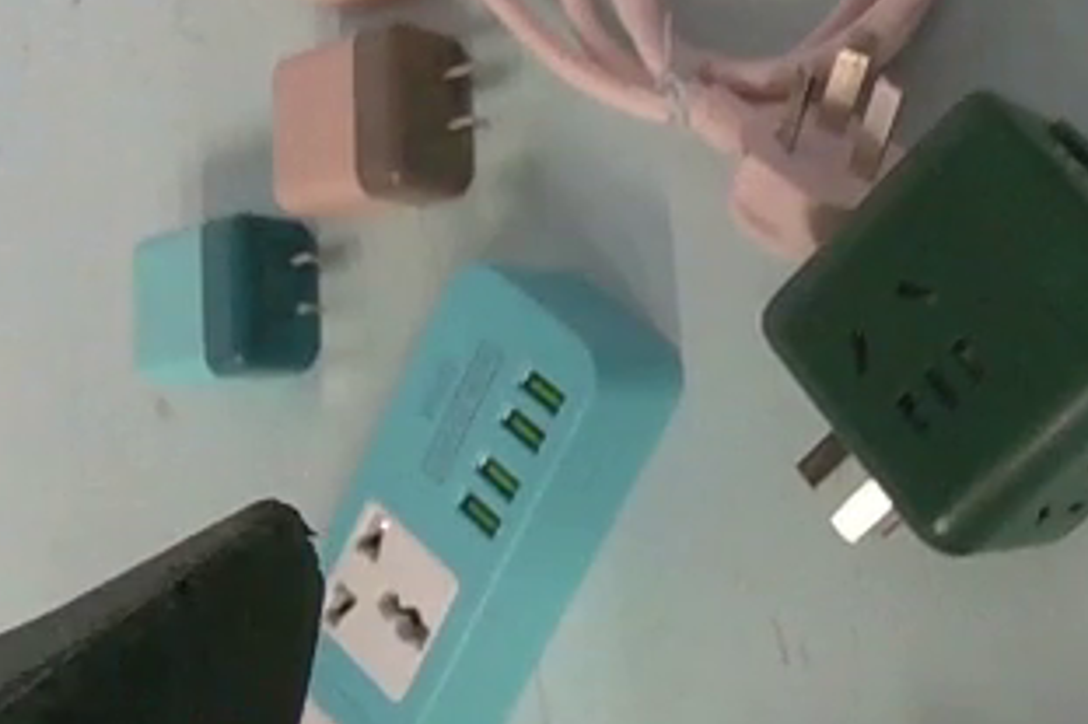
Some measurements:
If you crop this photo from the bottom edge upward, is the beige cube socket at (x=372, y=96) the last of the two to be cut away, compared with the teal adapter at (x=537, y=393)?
yes
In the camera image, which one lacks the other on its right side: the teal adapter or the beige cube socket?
the teal adapter
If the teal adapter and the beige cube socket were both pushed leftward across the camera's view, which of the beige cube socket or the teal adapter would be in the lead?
the beige cube socket
